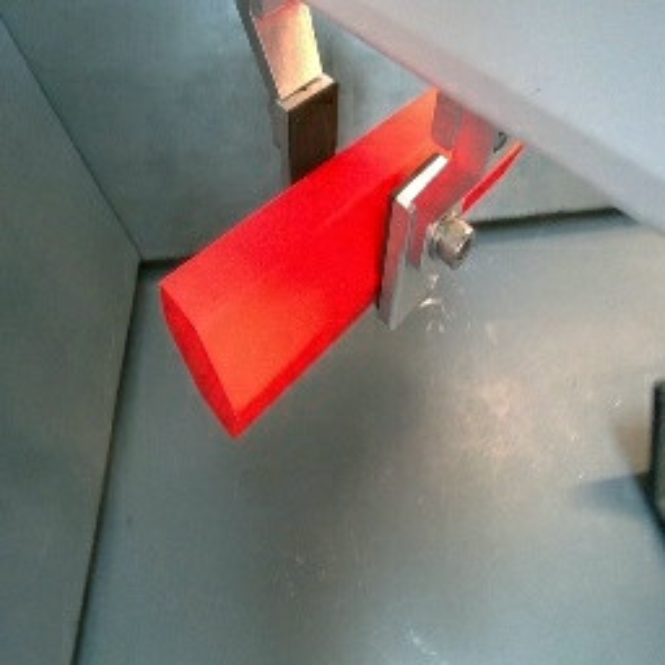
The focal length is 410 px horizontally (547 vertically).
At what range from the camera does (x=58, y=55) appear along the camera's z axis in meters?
0.24

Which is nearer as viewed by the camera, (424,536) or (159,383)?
(424,536)

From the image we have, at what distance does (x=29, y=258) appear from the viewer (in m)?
0.19

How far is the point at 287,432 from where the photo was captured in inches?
8.02

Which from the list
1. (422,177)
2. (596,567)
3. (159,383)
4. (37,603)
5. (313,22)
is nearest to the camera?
(422,177)

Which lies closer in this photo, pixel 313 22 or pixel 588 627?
pixel 588 627

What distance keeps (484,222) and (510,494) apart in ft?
0.47

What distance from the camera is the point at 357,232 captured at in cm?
13.2

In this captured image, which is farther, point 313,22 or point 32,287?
point 313,22

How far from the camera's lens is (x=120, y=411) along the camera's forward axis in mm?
209

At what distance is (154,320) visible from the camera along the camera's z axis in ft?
0.78

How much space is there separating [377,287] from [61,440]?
143 mm

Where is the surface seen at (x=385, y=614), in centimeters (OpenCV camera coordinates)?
(2.5, 8.5, 16.4)

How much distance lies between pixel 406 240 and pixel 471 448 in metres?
0.11

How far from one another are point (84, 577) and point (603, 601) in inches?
8.36

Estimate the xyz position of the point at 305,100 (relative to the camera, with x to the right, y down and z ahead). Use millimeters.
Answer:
(-6, -59, 135)

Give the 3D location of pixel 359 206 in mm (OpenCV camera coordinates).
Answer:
(11, -31, 132)

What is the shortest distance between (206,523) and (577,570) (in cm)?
16.2

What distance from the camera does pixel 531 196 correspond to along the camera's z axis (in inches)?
10.67

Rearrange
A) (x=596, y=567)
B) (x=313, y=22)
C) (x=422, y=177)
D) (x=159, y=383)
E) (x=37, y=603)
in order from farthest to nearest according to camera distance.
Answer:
(x=313, y=22), (x=159, y=383), (x=596, y=567), (x=37, y=603), (x=422, y=177)

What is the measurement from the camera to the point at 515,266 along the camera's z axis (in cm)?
26.2

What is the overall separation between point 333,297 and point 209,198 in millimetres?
152

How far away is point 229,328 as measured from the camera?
0.11m
